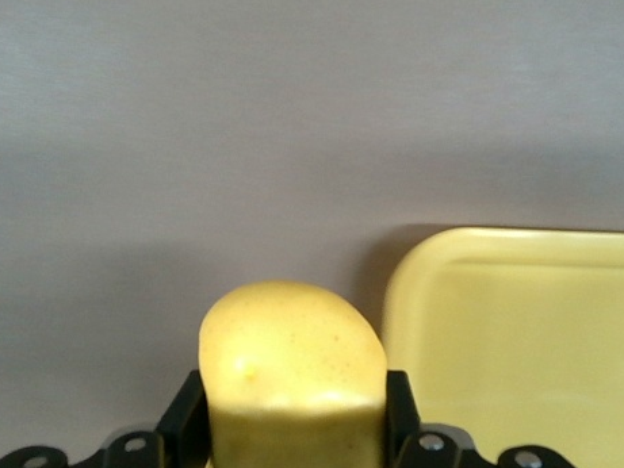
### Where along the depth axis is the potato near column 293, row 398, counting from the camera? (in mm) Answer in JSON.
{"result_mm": 130}

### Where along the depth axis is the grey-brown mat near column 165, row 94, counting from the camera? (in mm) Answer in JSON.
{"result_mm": 237}

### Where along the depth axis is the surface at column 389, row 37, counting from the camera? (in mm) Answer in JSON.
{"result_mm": 235}

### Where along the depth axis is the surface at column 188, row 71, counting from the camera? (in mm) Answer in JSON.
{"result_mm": 235}

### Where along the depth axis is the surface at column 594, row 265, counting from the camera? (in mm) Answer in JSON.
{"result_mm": 236}

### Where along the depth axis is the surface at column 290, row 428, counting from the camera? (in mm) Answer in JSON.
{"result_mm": 129}

